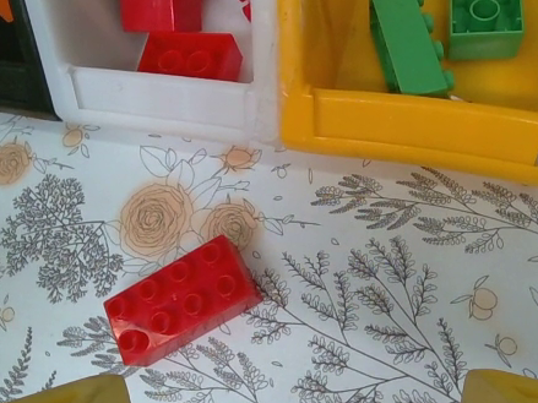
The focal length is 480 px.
Should someone behind the camera, looking the same way, grab the yellow bin seen at x=525, y=126 with their right or left hand if they want to reach across their body?
Answer:
Left
For a person standing where the camera is and facing the same way, which hand, left or right, is nearer to the white bin seen at x=88, y=54?
Answer:
Left
Pushing the white bin seen at x=88, y=54 leftward: does that bring it nearer the image centre?
Answer:
No
